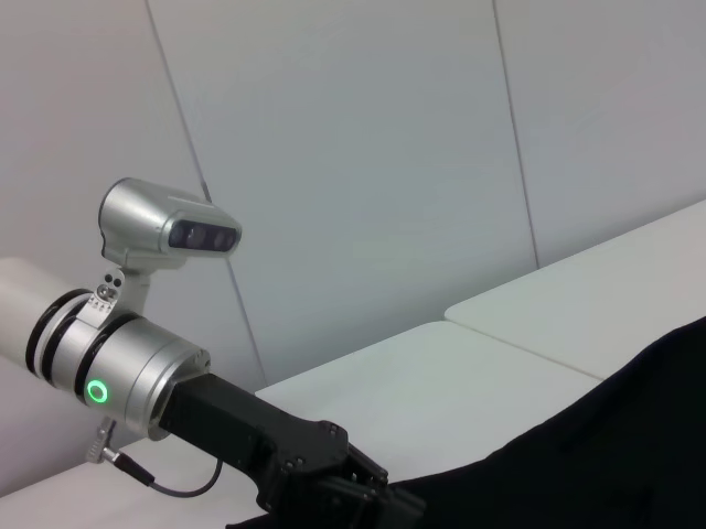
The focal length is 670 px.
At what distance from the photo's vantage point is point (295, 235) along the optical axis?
77.5cm

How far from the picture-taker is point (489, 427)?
0.536 meters

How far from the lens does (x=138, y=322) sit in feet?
1.403

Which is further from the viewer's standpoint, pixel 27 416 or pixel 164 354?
pixel 27 416

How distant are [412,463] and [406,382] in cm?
14.0

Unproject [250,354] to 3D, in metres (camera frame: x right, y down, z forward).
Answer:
(-0.127, 0.102, 0.782)

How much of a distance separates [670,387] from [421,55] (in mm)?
468

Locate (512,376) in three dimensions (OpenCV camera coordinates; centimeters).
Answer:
(13.9, 9.9, 61.0)

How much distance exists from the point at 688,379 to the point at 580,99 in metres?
0.474

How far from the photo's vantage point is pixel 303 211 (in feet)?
2.539

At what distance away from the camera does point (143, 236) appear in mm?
397

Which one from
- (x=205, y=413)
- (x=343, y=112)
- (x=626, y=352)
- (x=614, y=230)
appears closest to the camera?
(x=205, y=413)

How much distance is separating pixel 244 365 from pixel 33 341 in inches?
15.31

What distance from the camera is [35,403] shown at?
696mm

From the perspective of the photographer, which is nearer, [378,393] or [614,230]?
[378,393]

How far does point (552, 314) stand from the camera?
0.719m

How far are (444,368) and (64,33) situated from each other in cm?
49.2

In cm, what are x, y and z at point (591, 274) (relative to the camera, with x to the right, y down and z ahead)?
(27.7, 0.9, 80.1)

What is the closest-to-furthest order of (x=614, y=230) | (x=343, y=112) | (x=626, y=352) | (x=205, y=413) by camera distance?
(x=205, y=413) < (x=626, y=352) < (x=343, y=112) < (x=614, y=230)

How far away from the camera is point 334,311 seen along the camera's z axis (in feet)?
2.658

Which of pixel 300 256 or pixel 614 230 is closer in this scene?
pixel 300 256

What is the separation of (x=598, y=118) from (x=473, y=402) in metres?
0.497

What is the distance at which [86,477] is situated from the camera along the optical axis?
63.0 centimetres
